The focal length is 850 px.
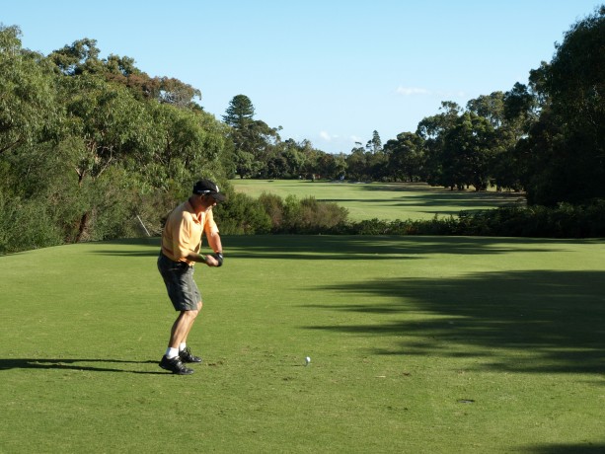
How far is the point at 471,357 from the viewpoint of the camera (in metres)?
9.81

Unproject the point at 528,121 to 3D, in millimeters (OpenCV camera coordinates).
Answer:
(21211, -9865, 79875)

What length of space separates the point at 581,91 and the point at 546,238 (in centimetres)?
810

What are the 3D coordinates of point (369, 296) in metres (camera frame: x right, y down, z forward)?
(1.23, 1.28, 15.66)

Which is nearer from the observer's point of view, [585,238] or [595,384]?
[595,384]

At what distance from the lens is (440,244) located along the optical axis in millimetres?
31688

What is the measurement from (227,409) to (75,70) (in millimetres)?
75398

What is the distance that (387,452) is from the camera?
245 inches

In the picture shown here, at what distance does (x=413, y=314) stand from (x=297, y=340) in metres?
3.06

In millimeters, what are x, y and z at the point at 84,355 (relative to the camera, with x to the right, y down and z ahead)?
(-2533, 1496, 9883)

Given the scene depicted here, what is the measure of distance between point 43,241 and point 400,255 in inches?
679

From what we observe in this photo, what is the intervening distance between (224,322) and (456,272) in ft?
30.6

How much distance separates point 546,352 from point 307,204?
51.4m

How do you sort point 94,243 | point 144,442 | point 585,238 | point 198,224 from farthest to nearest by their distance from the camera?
point 585,238, point 94,243, point 198,224, point 144,442

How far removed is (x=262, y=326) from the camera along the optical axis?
39.7 feet

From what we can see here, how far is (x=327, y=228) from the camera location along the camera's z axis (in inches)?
2066

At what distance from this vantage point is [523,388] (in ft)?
27.1

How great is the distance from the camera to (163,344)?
10.6 metres

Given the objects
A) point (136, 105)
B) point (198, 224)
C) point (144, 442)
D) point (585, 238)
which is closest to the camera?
point (144, 442)

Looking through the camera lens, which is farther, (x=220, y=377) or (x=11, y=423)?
(x=220, y=377)

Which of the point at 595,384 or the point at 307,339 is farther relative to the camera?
the point at 307,339

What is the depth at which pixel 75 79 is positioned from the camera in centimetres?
5216

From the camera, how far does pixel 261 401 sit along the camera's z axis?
7.75 meters
